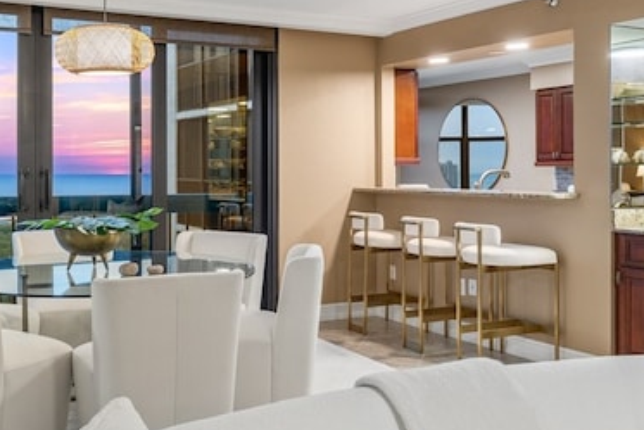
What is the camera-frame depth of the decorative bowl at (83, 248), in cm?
371.9
